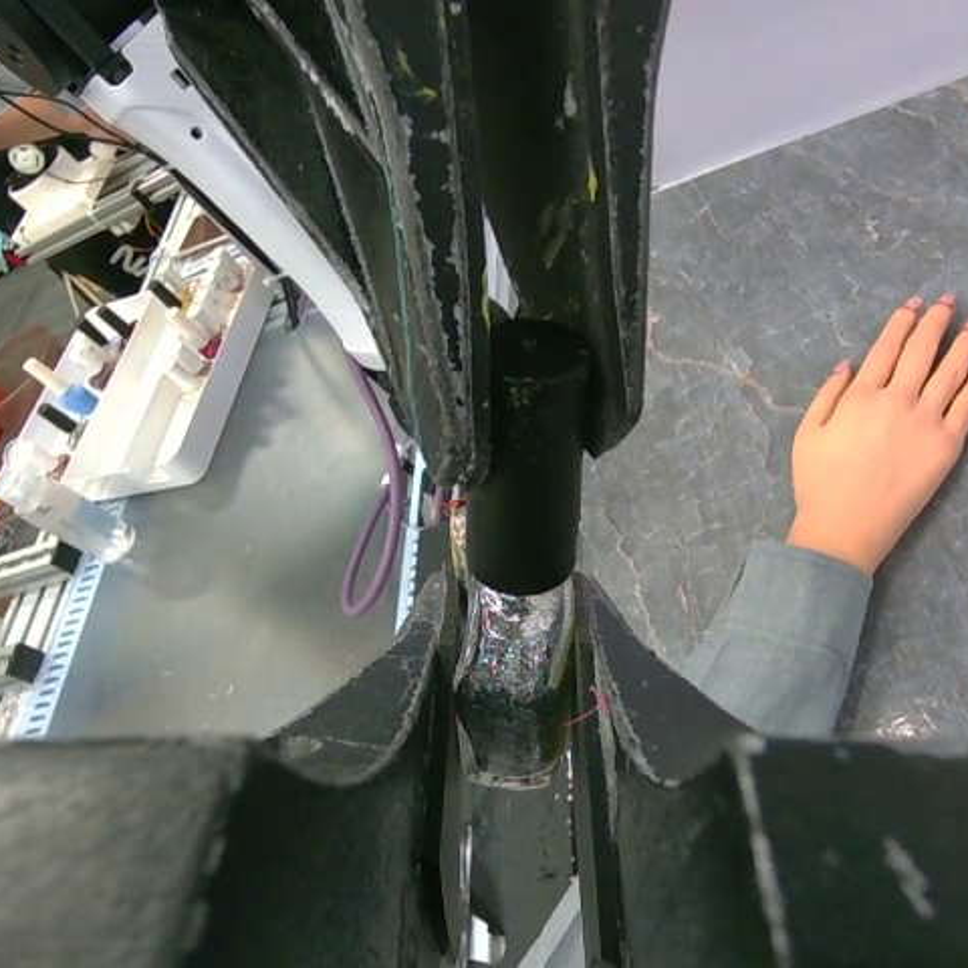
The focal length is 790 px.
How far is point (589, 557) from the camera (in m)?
0.510
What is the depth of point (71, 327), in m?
2.931
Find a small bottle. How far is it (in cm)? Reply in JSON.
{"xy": [77, 398], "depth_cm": 82.9}
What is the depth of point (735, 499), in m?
0.486
